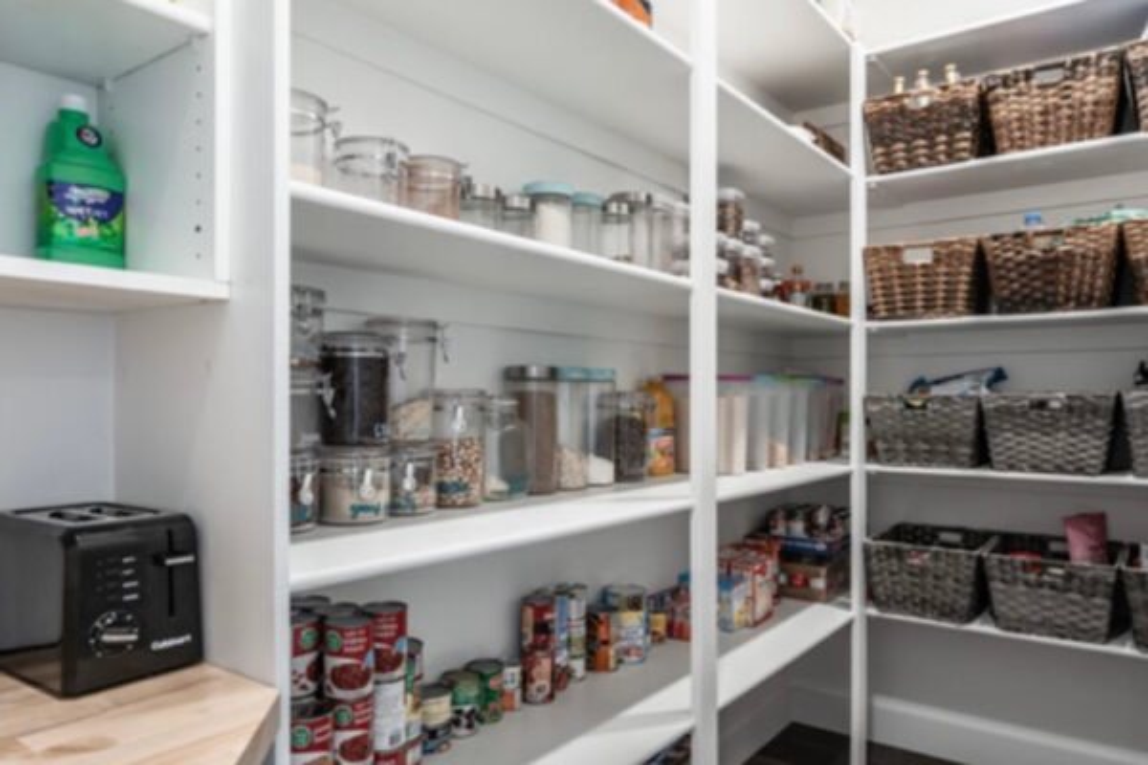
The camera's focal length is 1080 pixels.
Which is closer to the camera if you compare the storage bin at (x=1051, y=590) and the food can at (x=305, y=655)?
the food can
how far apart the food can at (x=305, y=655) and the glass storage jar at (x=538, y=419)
64 centimetres
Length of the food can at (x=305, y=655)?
12 centimetres
